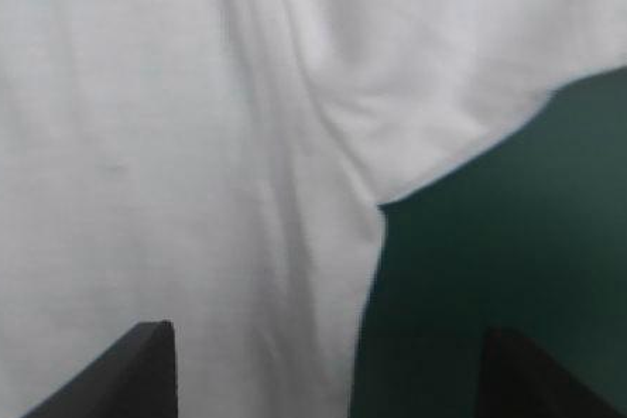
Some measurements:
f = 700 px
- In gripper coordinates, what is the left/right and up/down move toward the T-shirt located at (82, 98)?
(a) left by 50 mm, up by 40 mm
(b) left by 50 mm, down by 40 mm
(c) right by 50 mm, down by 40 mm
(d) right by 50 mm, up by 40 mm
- a
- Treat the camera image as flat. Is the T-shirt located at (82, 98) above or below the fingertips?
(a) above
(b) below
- a
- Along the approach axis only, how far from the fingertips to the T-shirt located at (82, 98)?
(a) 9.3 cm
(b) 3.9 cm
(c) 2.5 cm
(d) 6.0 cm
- b
